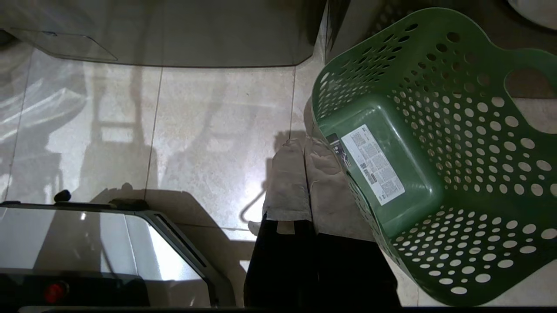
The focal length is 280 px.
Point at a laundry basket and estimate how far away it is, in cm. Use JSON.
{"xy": [449, 160], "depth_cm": 59.9}
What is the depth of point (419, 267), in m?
0.502
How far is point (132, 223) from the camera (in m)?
0.428
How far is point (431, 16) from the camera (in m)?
0.414
